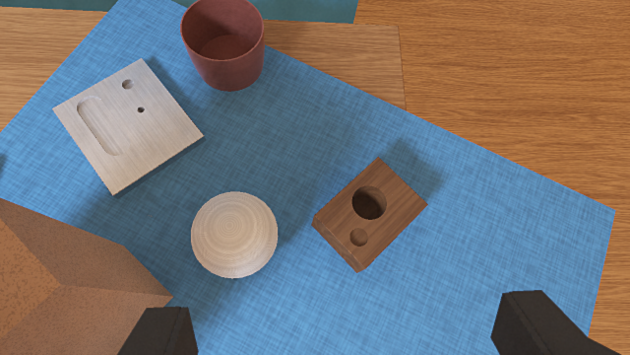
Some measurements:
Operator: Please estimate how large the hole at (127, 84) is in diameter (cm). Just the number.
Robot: 1.1
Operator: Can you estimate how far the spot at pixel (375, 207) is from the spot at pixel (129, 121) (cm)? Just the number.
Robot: 23.7
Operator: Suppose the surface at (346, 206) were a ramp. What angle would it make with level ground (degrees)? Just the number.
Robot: 0
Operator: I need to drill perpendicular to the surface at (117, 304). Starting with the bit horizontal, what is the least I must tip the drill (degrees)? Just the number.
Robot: 0
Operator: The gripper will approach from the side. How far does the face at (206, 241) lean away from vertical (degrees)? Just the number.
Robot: 54
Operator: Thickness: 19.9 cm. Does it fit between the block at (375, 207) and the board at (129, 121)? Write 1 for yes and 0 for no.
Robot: 0
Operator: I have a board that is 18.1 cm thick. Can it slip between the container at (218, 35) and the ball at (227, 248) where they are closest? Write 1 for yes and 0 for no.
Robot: 0
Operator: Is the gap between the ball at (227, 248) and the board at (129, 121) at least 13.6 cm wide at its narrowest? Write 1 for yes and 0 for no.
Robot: 0
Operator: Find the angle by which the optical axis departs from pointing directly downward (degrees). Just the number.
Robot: 19
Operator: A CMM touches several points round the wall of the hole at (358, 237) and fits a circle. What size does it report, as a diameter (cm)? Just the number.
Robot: 1.5
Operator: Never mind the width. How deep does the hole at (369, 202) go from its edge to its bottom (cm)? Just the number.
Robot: 3.2
